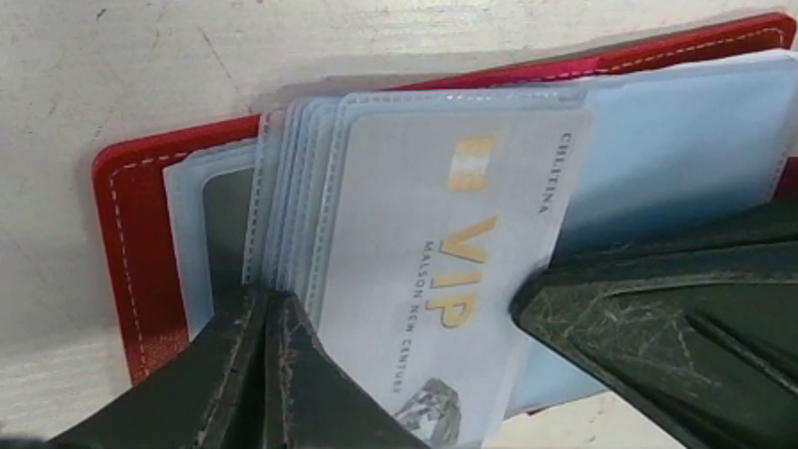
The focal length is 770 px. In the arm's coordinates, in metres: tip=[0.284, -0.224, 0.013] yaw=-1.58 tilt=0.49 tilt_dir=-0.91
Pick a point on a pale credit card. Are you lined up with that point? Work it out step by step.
Pale credit card: pixel (455, 179)
Spot straight below the gripper: (249, 277)
Offset right in the picture ≈ 0.038 m
Offset up in the picture ≈ 0.021 m
Picture right, in the arm's axes = (cos(yaw), sin(yaw)) = (cos(-1.58), sin(-1.58)) = (-0.009, -1.000)
Picture up, in the arm's axes = (-sin(yaw), cos(yaw)) = (1.000, -0.009)
Move = offset right × picture right + offset up × picture up = 0.038 × (-0.009, -1.000) + 0.021 × (1.000, -0.009) = (0.021, -0.038) m
Goal = tip + move = (0.284, -0.224) + (0.021, -0.038) = (0.305, -0.262) m
Distance to move = √(0.021² + (-0.038)²) = 0.043 m
Lined up (within 0.02 m)? 0.043 ≥ 0.02, so no
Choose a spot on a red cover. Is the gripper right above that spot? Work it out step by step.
Red cover: pixel (130, 163)
Spot straight below the gripper: (249, 277)
Offset right in the picture ≈ -0.021 m
Offset up in the picture ≈ 0.033 m
Picture right, in the arm's axes = (cos(yaw), sin(yaw)) = (cos(-1.58), sin(-1.58)) = (-0.009, -1.000)
Picture up, in the arm's axes = (-sin(yaw), cos(yaw)) = (1.000, -0.009)
Move = offset right × picture right + offset up × picture up = -0.021 × (-0.009, -1.000) + 0.033 × (1.000, -0.009) = (0.033, 0.021) m
Goal = tip + move = (0.284, -0.224) + (0.033, 0.021) = (0.317, -0.203) m
Distance to move = √(0.033² + 0.021²) = 0.039 m
Lined up (within 0.02 m)? 0.039 ≥ 0.02, so no
